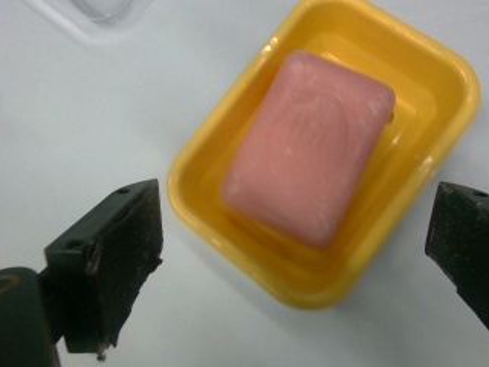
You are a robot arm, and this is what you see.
Width of the pink soap bar please. Answer in cm. Number only.
5.0

How long is the pink soap bar at its longest point? Answer in cm. Number only.
7.4

